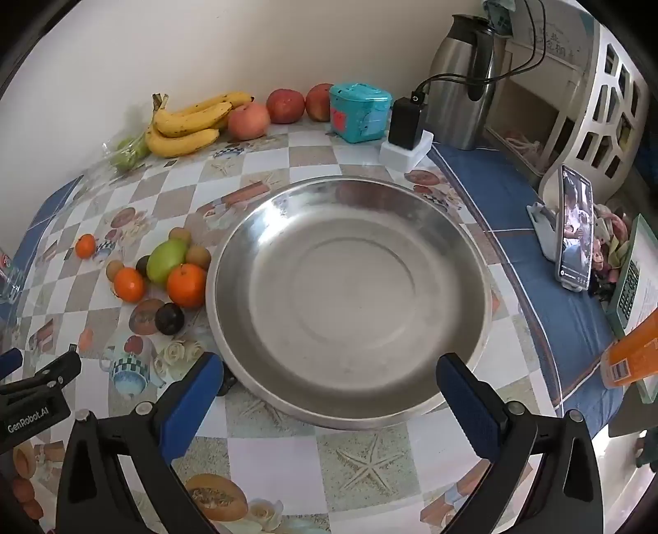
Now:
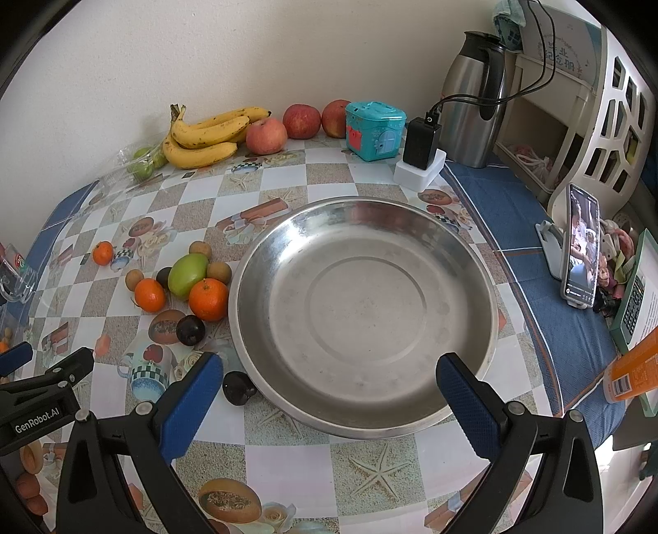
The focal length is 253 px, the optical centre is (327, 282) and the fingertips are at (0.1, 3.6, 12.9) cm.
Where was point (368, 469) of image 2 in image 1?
[358, 462]
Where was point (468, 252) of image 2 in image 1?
[459, 232]
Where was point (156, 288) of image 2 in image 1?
[135, 277]
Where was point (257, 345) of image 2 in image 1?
[236, 332]
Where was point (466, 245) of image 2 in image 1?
[457, 225]
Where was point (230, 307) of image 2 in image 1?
[208, 292]
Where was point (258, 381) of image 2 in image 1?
[237, 370]
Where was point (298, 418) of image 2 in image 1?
[282, 409]
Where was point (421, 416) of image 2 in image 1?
[413, 404]
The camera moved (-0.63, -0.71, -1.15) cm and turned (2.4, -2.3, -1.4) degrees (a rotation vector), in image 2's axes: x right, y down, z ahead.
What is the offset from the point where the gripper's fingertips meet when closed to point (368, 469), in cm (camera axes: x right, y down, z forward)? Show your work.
Same point in image 1: (358, 462)
Lens distortion: too large to triangulate
Depth by eye ≈ 15.0 cm
Right of the camera ≈ 3.0 cm
Down from the camera ≈ 14.1 cm
From the fingertips = (right, down, depth) − fingertips = (3.0, 14.1, 15.0) − (0.1, 3.6, 12.9) = (2.9, 10.5, 2.1) cm
Between the fingers? no
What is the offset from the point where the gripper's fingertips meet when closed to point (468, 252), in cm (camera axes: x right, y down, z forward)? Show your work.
Same point in image 1: (459, 232)
Lens distortion: too large to triangulate
Depth by eye ≈ 22.4 cm
Right of the camera ≈ 14.1 cm
Down from the camera ≈ -3.1 cm
From the fingertips = (right, down, depth) − fingertips = (14.1, -3.1, 22.4) − (0.1, 3.6, 12.9) = (14.0, -6.7, 9.5) cm
Between the fingers? no
